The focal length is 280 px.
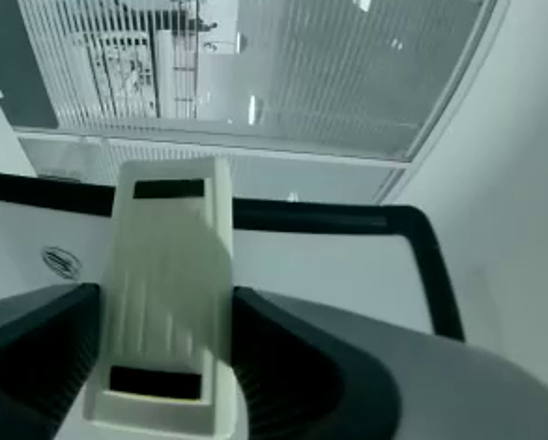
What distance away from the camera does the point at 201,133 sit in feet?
3.03

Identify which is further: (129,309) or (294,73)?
(294,73)

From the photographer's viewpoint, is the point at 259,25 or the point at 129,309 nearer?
the point at 129,309

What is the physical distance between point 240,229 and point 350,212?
0.221 ft

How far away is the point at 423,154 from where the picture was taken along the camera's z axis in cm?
107.3

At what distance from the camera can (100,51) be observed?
0.60 m

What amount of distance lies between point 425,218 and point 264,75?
28.72 inches

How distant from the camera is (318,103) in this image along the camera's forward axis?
2.884 ft

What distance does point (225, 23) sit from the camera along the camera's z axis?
2.040 ft

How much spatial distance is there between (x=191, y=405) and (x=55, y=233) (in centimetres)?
11.0

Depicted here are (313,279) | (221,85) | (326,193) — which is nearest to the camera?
(313,279)

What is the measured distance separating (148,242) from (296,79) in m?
0.82

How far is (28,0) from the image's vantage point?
0.41m

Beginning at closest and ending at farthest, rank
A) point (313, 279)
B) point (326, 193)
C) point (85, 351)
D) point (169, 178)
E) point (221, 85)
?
point (85, 351) → point (169, 178) → point (313, 279) → point (221, 85) → point (326, 193)

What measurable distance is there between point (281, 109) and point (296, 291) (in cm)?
82.9

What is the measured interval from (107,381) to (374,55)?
0.92 metres

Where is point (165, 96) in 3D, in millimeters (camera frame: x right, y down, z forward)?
(-326, -385, 781)

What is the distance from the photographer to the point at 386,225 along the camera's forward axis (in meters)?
0.18

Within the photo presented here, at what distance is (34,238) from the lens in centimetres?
11.8

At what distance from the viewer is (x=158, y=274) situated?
3.90 inches

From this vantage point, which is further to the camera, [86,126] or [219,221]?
[86,126]

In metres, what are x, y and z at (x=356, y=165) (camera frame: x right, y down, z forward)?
(0.320, -0.198, 1.118)

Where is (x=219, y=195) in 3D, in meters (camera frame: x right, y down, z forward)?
(-0.021, -0.009, 0.110)
